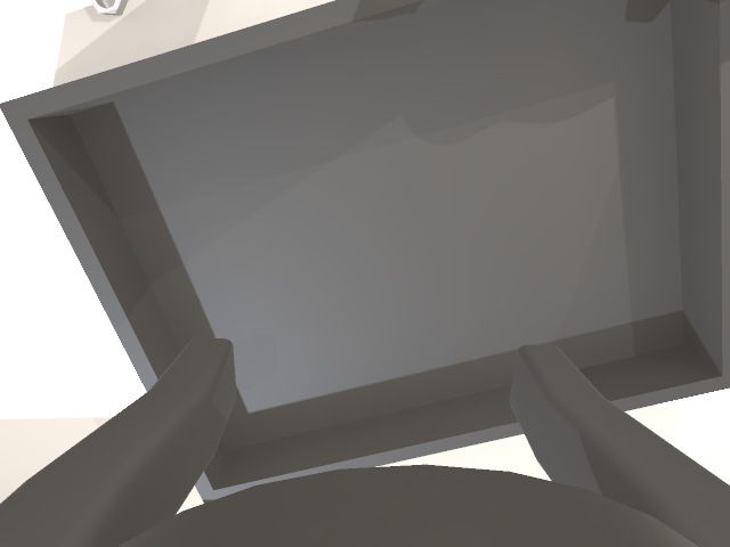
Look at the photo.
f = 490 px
Estimate how far from the lens the tray @ <406, 214> is.
A) 61.0cm
B) 34.1cm
C) 19.0cm
D) 10.6cm
Answer: C) 19.0cm
Report the point-to-point distance between point <272, 41> and the tray @ <406, 214>.
A) 7.7cm
B) 17.0cm
Answer: A) 7.7cm
point <195, 296> further than 50cm from cam
A) No
B) Yes
Answer: A) No
How far away from the viewer does point <241, 111> sit?
A) 9.7cm
B) 17.6cm
Answer: B) 17.6cm
Point <390, 270> is how far from the camera?
A) 43.3cm
B) 19.9cm
Answer: B) 19.9cm
Distance of point <165, 229> from the lens?
A) 9.6cm
B) 19.1cm
Answer: B) 19.1cm
